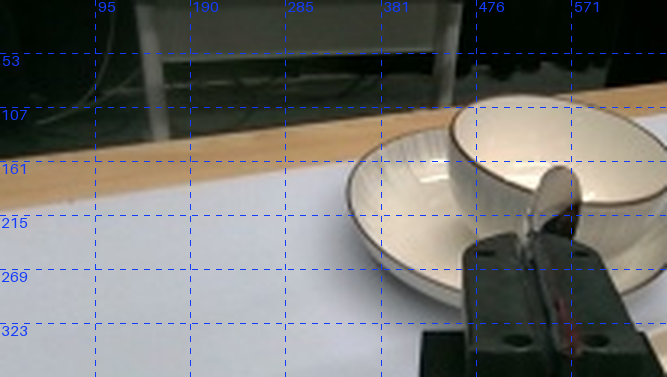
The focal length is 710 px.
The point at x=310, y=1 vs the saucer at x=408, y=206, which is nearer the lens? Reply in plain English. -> Pretty sure it's the saucer at x=408, y=206.
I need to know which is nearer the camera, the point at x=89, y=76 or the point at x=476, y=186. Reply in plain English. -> The point at x=476, y=186 is the nearer one.
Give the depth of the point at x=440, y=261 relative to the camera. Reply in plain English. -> Looks like 14.5 inches.
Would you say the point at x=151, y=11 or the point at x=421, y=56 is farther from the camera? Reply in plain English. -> That would be the point at x=421, y=56.
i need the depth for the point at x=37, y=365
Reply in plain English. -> Around 12.3 inches.
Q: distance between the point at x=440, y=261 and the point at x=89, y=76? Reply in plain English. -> roughly 61.8 inches
